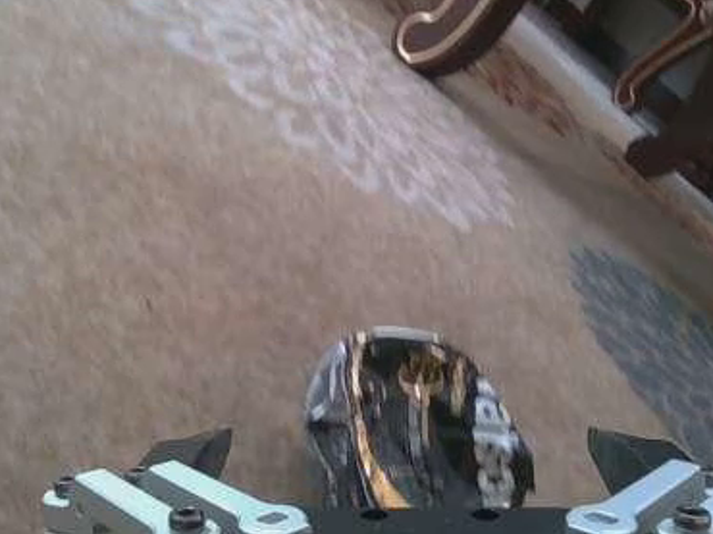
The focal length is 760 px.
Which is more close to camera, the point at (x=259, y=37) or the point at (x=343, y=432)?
the point at (x=343, y=432)
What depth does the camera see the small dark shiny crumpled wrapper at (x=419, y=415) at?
roughly 0.282 m
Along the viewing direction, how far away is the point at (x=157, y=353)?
roughly 0.277 m
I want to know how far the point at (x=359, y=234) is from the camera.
roughly 0.454 m
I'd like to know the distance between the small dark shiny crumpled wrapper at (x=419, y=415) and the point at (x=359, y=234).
roughly 0.189 m
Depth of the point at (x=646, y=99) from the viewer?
roughly 2.000 m
